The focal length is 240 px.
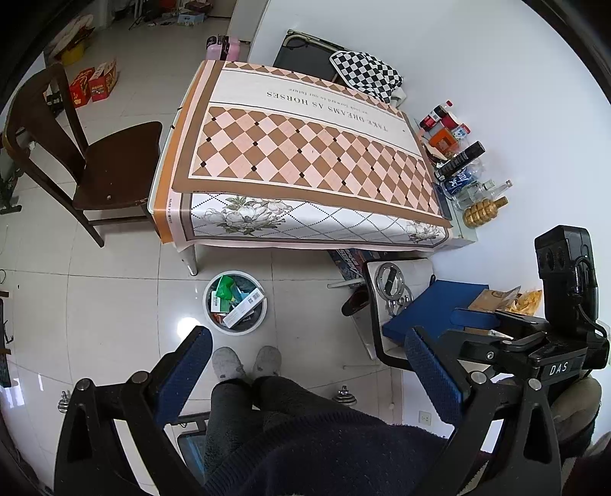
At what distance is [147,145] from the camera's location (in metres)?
0.715

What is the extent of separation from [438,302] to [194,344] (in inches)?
37.42

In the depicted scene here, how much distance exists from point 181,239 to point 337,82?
4.483ft

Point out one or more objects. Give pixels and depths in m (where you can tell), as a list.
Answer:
- round white trash bin (235,302): 0.885 m
- table (306,153): 0.578 m
- dark wooden chair (96,160)

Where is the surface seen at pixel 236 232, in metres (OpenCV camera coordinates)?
(-0.164, -0.060, 0.520)

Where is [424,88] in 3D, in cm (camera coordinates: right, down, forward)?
(69.1, -100.5, 97.7)

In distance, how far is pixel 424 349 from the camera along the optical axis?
0.288 feet

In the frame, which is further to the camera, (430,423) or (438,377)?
(430,423)

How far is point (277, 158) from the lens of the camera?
0.539 meters

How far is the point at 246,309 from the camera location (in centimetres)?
86.9

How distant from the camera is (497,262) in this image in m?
0.741

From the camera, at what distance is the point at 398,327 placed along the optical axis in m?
0.804

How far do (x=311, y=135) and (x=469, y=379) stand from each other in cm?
67.7

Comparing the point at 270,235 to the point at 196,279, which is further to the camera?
the point at 196,279

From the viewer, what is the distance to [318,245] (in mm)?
647

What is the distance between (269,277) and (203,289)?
0.347 meters

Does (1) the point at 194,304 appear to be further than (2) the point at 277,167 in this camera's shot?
Yes

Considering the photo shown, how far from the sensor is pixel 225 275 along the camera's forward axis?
86.1cm
